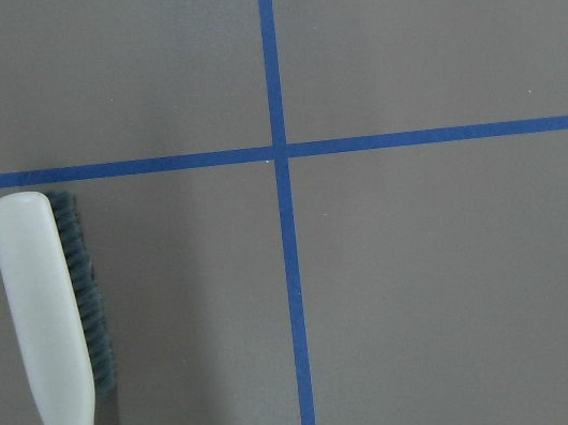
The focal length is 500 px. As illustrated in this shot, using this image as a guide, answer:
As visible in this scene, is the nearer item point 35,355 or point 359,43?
point 35,355

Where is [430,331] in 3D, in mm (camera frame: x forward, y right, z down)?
(355, 104, 85)

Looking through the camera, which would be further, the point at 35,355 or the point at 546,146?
the point at 546,146

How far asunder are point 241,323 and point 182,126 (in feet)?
0.478

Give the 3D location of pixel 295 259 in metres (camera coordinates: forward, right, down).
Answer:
(0.352, 0.008, 0.033)

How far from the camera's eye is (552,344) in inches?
14.12

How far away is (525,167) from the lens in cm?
35.8

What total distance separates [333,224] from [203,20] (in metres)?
0.172

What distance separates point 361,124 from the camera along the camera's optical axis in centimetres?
35.3

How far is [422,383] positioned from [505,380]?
59 mm

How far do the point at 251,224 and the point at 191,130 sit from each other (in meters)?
0.079

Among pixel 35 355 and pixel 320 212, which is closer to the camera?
pixel 35 355

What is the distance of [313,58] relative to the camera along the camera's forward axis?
0.352m

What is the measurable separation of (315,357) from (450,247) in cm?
12.4

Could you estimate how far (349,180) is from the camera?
35.3 cm

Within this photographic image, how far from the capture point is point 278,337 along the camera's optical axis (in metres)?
0.352

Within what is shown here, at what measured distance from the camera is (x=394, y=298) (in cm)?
35.5

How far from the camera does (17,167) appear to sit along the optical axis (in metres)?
0.345

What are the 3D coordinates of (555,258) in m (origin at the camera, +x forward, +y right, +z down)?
(0.359, 0.195, 0.033)

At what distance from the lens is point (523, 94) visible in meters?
0.357

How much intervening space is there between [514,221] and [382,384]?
5.94 inches
